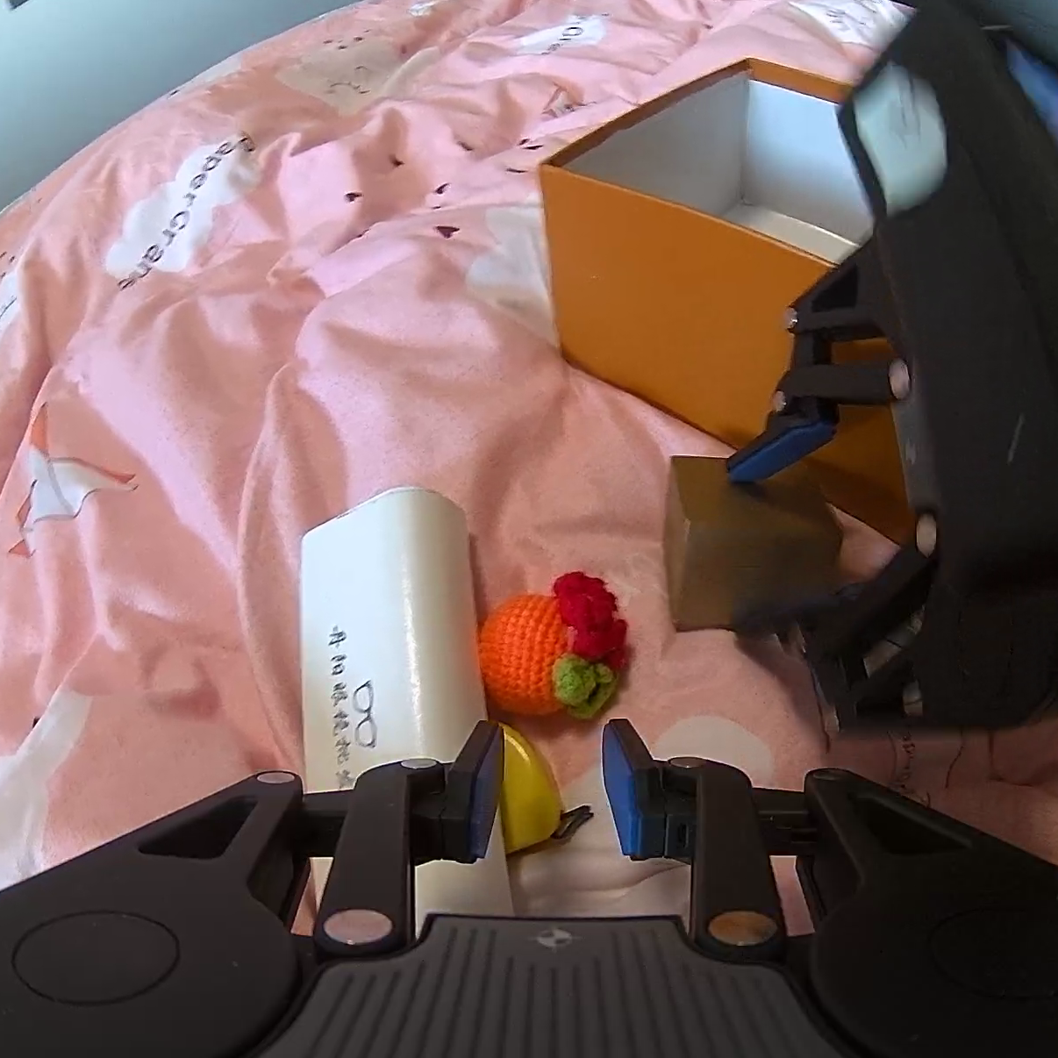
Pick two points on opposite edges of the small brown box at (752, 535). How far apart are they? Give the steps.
Physical size ≈ 4.9 cm
Edges: (752, 485), (754, 623)
Size in pixels = √((754 - 752)² + (623 - 485)²) = 138 px
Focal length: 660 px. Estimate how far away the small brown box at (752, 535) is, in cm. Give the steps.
Distance from the camera = focal length × physical size / size in pixels = 660 × 4.9 / 138 = 23.4 cm
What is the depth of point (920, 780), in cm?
21.0
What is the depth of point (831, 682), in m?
0.167
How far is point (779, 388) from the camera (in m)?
0.194
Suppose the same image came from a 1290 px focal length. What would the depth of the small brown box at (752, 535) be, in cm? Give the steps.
Distance from the camera = focal length × physical size / size in pixels = 1290 × 4.9 / 138 = 45.8 cm
